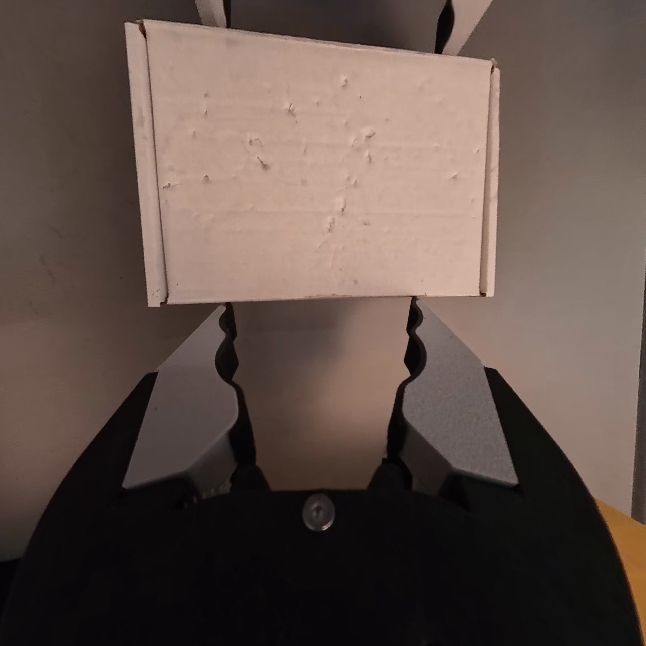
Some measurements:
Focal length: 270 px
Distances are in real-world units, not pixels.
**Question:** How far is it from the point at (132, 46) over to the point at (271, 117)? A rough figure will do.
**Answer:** Close to 5 cm.

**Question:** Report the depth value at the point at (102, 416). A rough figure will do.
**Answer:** Estimated at 16 cm.

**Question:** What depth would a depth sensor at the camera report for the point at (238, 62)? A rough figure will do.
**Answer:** Approximately 11 cm.

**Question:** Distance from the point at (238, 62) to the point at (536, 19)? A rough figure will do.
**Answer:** It comes to 21 cm.

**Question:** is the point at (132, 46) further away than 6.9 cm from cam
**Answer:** yes

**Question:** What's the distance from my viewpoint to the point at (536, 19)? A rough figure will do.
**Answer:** Looks like 18 cm.

